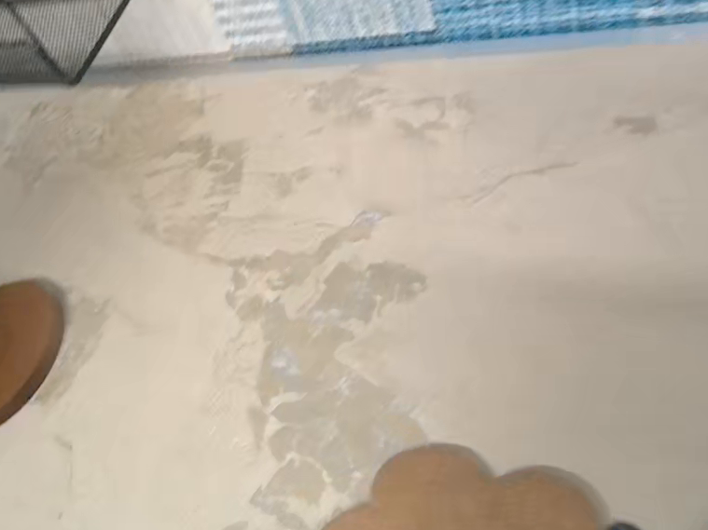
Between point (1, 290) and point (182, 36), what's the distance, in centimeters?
Best guess: 27.8 centimeters.

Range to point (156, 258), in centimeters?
Approximately 43.3 centimeters.

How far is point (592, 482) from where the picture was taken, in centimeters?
Somewhere near 28.2 centimeters.

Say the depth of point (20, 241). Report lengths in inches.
It's roughly 19.5 inches from the lens.

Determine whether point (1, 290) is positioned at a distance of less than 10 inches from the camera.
no

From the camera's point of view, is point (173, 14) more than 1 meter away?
no

